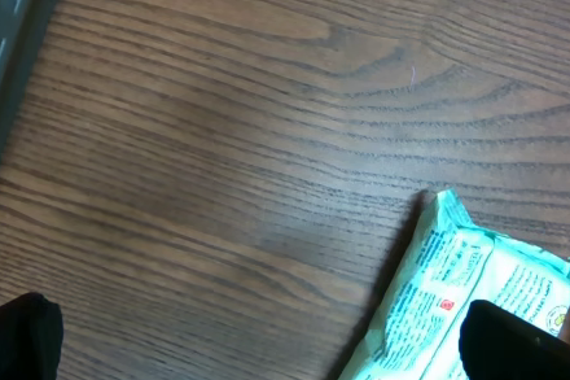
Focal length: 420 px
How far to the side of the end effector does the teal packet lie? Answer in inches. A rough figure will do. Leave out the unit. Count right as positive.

4

